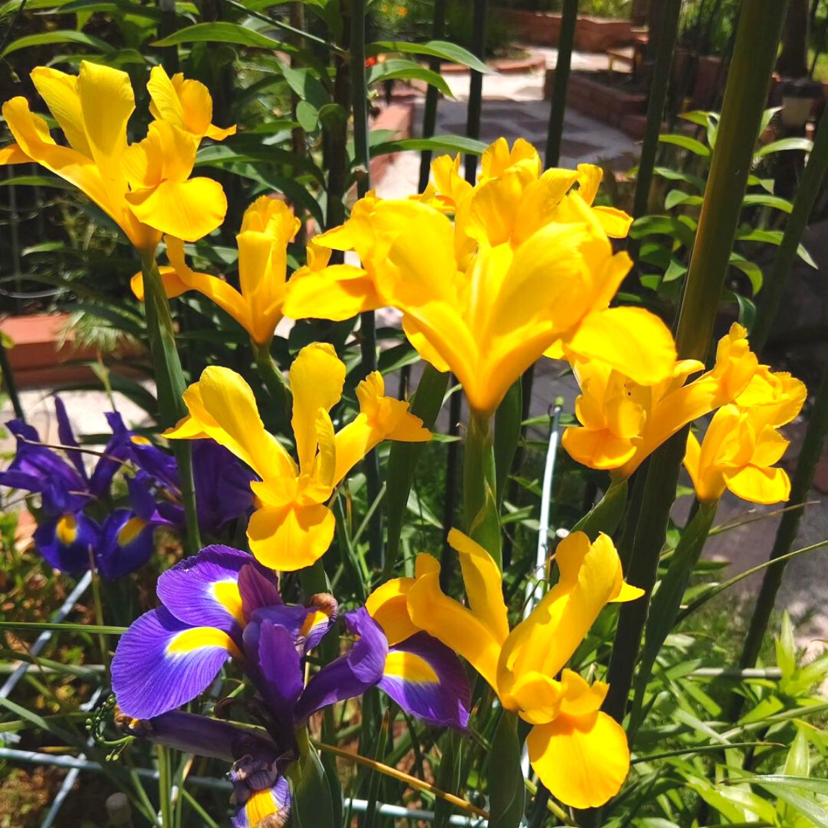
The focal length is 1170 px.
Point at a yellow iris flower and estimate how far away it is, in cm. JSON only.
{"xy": [489, 286], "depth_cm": 34.2}
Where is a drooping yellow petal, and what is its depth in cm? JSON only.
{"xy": [451, 622], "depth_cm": 35.2}
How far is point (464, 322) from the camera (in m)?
0.340
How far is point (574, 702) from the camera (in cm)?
33.9
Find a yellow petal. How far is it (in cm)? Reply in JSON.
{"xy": [107, 120], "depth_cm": 39.0}
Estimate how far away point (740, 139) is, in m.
0.356
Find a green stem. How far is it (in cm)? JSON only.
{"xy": [170, 388], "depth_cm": 43.0}
